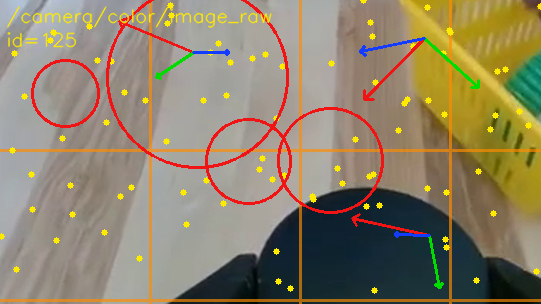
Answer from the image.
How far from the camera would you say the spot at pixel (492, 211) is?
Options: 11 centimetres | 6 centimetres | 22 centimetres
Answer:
22 centimetres
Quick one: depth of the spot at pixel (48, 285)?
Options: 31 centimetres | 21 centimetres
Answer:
21 centimetres
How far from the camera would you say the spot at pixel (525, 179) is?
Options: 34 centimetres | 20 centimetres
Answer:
20 centimetres
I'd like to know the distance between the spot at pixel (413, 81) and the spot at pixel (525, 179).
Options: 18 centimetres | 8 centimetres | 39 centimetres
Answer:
8 centimetres
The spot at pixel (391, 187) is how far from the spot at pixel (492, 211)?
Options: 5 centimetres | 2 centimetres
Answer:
5 centimetres
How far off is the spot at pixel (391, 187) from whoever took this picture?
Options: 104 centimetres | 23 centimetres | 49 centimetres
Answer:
23 centimetres
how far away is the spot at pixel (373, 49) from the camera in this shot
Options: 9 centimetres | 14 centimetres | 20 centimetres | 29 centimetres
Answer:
29 centimetres
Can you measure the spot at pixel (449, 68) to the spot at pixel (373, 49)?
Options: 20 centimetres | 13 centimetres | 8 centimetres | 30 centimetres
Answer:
8 centimetres
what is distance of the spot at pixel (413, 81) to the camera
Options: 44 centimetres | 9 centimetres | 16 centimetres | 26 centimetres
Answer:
26 centimetres
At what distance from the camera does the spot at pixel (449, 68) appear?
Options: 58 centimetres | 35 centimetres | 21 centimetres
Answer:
21 centimetres
